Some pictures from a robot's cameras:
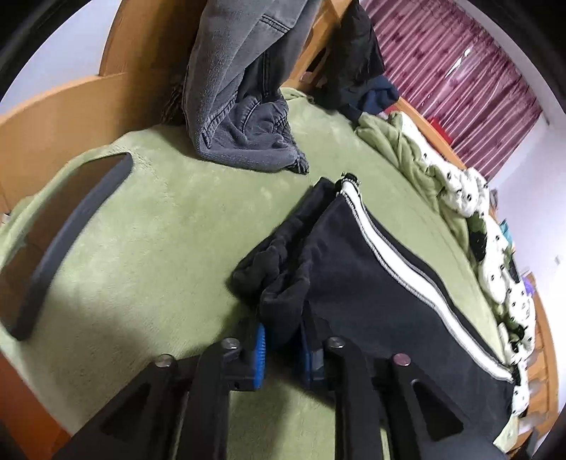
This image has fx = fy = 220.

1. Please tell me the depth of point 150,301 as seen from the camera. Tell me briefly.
The camera is 95 mm from point 150,301.
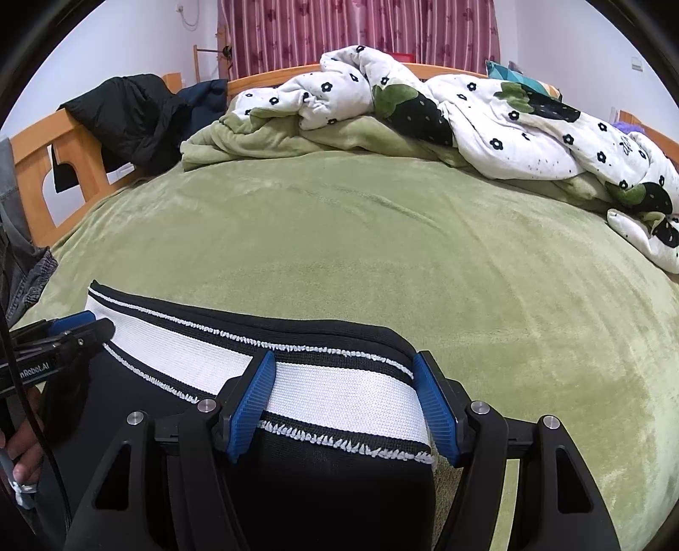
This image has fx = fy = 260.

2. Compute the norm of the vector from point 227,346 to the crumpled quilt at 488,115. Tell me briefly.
Straight line: 599 mm.
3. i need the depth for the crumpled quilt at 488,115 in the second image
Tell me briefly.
Maybe 395 mm.
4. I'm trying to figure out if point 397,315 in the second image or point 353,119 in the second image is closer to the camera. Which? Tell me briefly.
Point 397,315 in the second image.
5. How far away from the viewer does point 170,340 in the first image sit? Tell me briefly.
It's roughly 90 mm from the lens.
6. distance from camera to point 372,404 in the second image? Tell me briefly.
The camera is 96 mm from point 372,404 in the second image.
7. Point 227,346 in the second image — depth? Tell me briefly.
127 mm, roughly.
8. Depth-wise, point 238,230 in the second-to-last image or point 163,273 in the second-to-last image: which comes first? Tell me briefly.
Going with point 163,273 in the second-to-last image.
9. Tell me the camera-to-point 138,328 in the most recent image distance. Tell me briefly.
The depth is 142 mm.
